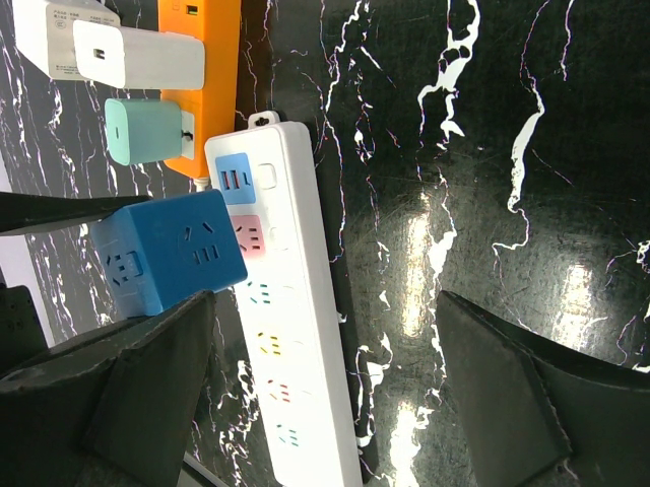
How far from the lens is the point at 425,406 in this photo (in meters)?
0.271

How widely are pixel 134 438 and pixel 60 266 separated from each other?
64.2cm

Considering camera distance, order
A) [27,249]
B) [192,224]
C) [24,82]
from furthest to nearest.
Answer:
[27,249] → [24,82] → [192,224]

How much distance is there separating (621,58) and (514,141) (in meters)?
0.050

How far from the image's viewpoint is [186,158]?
11.71 inches

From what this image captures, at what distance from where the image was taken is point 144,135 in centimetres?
26.8

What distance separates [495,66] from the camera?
18.8 cm

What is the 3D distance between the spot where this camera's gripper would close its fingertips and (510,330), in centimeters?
6.8

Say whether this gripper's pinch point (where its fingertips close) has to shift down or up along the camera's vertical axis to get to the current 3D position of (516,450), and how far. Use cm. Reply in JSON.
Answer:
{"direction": "down", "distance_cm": 2.4}

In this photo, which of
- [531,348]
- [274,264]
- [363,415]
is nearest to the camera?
[531,348]

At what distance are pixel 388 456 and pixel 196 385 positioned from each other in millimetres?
231

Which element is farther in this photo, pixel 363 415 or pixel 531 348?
pixel 363 415

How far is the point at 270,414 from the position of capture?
0.330 metres

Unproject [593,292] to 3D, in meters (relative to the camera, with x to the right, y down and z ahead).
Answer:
(0.128, 0.022, 0.191)

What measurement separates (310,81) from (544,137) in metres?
0.142

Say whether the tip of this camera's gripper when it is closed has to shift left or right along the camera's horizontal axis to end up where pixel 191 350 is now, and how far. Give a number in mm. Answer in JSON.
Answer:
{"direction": "left", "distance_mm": 41}

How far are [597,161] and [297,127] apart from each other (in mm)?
161

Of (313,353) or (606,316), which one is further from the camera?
(313,353)

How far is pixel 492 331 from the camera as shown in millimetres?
100

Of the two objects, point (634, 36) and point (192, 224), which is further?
point (192, 224)

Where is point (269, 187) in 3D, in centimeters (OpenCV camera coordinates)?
(-3.8, -3.9, 25.4)

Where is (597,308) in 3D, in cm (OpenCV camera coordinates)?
(13.1, 3.0, 19.2)

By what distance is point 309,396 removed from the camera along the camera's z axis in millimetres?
294

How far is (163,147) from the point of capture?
11.13 inches

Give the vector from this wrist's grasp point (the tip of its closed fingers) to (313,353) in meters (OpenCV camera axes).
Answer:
(-0.009, 0.055, 0.129)

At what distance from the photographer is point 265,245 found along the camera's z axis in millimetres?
273

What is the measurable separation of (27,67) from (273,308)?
464 mm
